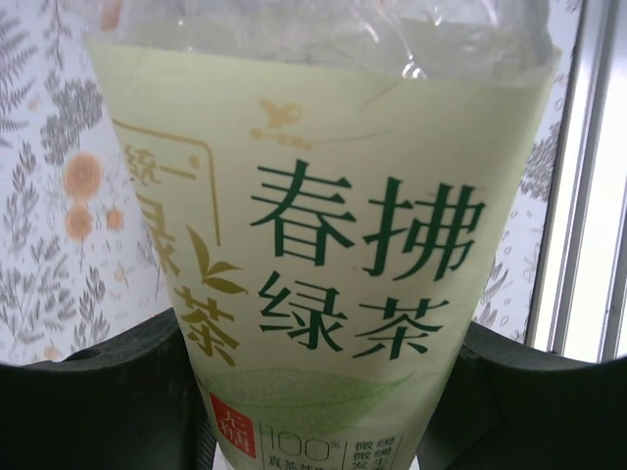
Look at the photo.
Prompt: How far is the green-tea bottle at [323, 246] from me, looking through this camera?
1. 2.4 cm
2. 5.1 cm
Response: 2. 5.1 cm

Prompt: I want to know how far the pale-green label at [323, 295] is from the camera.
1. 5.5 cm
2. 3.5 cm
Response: 1. 5.5 cm

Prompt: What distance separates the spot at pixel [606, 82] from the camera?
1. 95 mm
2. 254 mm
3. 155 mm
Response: 2. 254 mm

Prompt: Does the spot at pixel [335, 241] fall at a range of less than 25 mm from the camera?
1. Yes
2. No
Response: 2. No

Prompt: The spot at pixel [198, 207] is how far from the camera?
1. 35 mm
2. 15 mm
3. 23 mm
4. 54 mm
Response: 4. 54 mm

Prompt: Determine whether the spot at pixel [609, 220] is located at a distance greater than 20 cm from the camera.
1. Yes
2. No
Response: 1. Yes

